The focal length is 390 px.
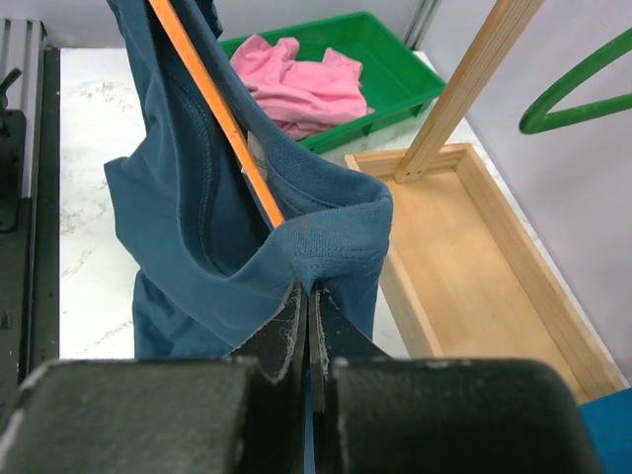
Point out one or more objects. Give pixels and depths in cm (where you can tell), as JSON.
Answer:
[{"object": "t-shirt", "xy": [197, 228], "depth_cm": 19.5}, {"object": "pink garment", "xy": [296, 84], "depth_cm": 64.1}, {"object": "orange hanger", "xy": [212, 109]}, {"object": "green tray", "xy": [395, 84], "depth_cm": 76.5}]

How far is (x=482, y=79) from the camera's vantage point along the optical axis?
0.464 meters

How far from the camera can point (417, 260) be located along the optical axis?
56.2 cm

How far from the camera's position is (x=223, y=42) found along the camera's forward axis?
62.4cm

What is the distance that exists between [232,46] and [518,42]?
0.478 metres

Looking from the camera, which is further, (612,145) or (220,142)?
(612,145)

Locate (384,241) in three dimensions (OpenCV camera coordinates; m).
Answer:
(0.026, 0.001, 0.144)

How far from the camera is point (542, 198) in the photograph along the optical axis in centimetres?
63.8

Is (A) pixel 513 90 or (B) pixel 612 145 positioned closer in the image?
(B) pixel 612 145

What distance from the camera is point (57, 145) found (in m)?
0.540

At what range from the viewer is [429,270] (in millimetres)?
558

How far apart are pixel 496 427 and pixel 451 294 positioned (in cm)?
54.9

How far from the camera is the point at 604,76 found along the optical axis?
523 millimetres

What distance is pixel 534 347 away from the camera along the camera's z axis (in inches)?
20.92

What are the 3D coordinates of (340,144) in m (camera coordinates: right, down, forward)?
(0.043, -0.154, 0.639)

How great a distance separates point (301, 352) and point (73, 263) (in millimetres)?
471

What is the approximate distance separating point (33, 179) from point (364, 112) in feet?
1.628

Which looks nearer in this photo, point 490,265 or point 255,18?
point 490,265
